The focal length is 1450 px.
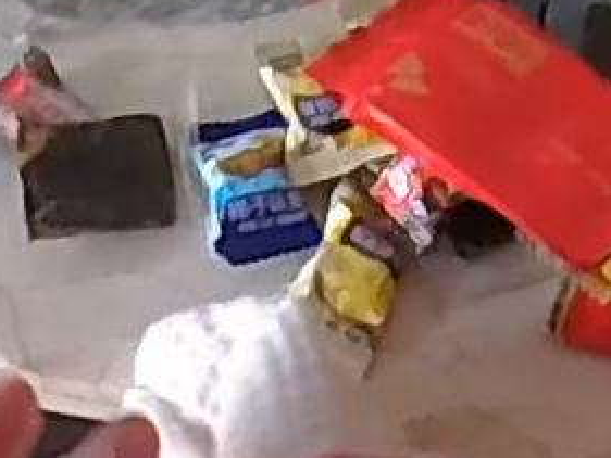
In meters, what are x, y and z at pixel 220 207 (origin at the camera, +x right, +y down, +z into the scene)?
(-0.023, -0.006, 0.397)

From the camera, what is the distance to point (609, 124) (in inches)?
15.40

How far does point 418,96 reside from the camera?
0.393m

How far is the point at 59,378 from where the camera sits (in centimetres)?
39.2

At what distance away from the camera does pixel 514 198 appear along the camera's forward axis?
0.375m

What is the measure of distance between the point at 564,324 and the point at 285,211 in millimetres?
81

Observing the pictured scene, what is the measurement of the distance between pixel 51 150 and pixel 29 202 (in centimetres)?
1.6

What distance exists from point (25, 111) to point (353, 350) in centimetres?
11.5

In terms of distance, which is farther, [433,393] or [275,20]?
[275,20]

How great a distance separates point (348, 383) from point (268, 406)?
0.242 feet

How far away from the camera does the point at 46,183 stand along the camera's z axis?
399 millimetres

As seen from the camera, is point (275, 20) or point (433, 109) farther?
point (275, 20)

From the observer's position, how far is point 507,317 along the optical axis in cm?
39.7

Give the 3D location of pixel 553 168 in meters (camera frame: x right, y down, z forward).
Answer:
(0.065, -0.016, 0.382)

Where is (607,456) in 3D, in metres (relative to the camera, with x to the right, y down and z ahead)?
(0.079, 0.059, 0.383)

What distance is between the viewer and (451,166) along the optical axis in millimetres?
384

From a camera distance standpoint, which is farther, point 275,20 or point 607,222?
point 275,20

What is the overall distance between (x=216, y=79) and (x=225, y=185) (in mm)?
42

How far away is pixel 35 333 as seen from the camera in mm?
393

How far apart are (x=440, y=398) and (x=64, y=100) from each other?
136 mm

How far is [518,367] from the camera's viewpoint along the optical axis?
39.2 centimetres
